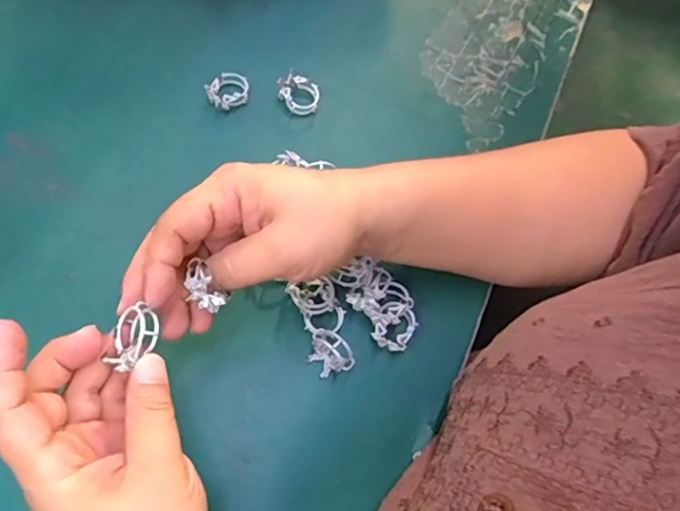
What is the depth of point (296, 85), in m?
0.394
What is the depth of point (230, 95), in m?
0.394
